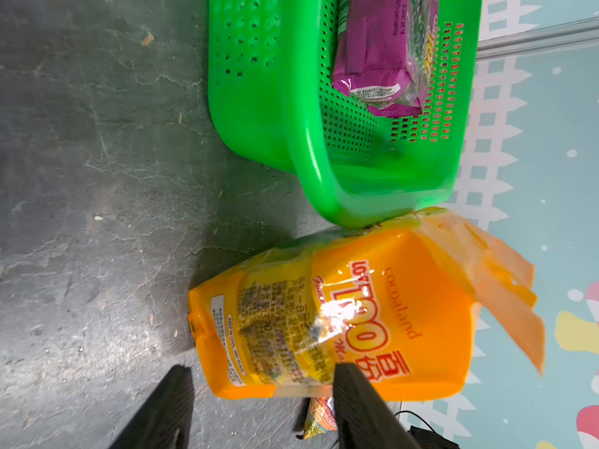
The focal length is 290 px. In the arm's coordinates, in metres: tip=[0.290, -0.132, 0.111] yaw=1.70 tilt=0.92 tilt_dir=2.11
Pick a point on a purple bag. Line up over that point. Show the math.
Purple bag: at (388, 15)
Spot straight below the gripper: (119, 300)
Error right in the image: about 0.212 m
Error up in the image: about 0.189 m
Image right, in the arm's axes = (cos(yaw), sin(yaw)) = (cos(1.70), sin(1.70)) = (-0.129, 0.992)
Image up, in the arm's axes = (-sin(yaw), cos(yaw)) = (-0.992, -0.129)
Move = error right * image right + error up * image up = 0.212 * (-0.129, 0.992) + 0.189 * (-0.992, -0.129) = (-0.215, 0.186) m
New position = tip + move = (0.290, -0.132) + (-0.215, 0.186) = (0.075, 0.054) m
Length of the move = sqrt((-0.215)^2 + 0.186^2) = 0.284 m
Lined up before the move (within 0.02 m)? 0.284 >= 0.02, so no
